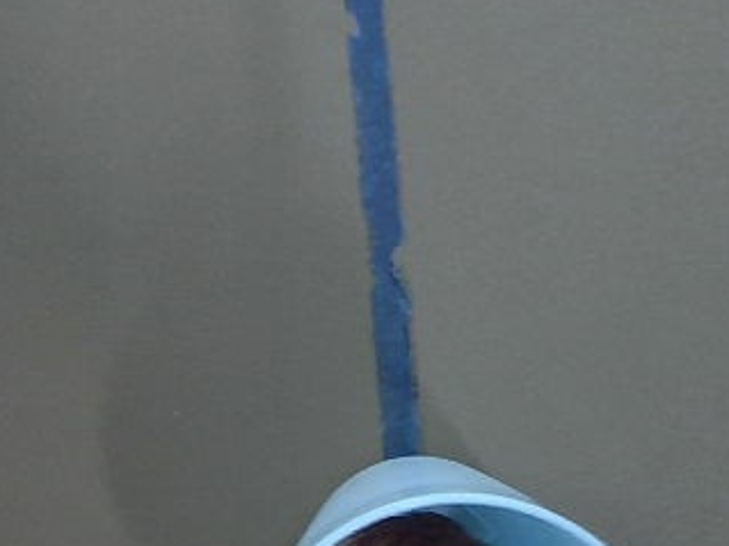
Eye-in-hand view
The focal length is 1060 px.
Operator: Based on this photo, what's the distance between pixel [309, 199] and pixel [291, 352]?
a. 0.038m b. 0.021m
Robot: a.
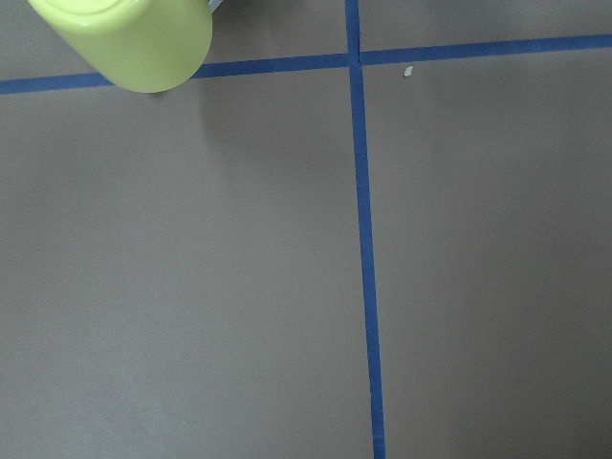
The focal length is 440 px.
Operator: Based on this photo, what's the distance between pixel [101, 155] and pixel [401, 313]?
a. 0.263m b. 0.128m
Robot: a.
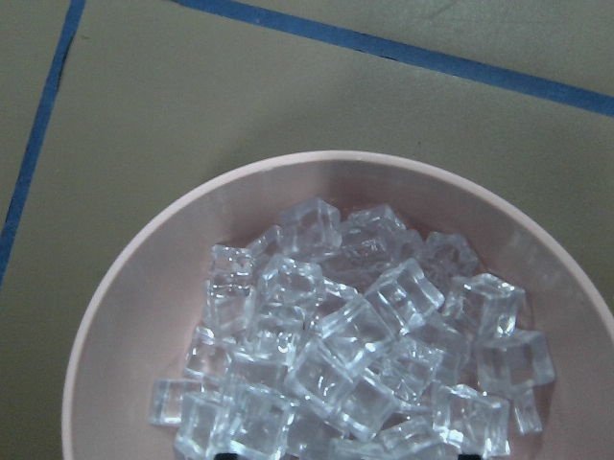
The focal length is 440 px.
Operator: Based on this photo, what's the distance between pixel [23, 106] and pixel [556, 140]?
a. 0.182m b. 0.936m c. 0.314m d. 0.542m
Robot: c.
